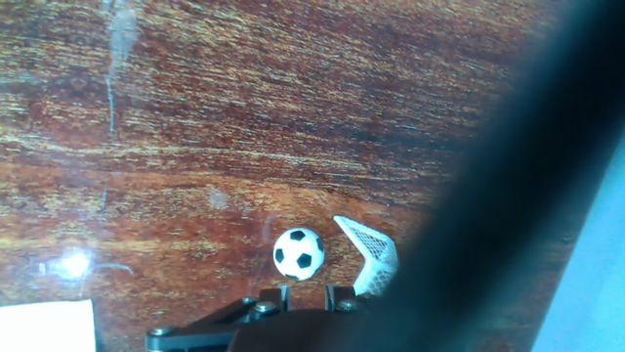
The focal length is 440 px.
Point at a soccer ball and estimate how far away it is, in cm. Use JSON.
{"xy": [298, 248], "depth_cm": 29.4}
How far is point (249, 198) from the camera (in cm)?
30.3
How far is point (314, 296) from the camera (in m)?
0.352
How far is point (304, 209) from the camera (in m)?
0.320
